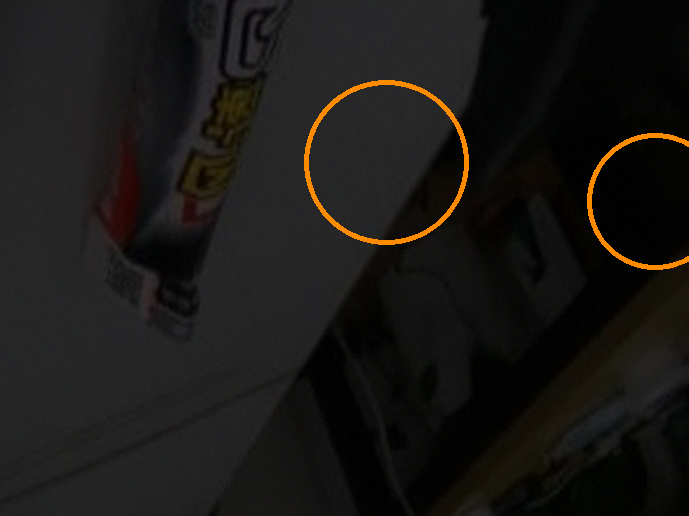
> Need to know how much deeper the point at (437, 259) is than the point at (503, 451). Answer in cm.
139.3
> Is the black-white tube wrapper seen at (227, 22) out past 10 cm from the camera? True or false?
true
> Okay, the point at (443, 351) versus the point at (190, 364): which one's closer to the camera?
point at (190, 364)
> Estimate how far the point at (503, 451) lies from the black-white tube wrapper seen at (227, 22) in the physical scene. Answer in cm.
112.4
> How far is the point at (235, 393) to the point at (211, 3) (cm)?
26.6
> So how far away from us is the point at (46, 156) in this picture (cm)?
22.8
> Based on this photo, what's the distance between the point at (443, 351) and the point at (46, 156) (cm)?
234.6
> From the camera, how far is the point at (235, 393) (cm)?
42.8
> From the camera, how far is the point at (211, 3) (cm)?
17.9
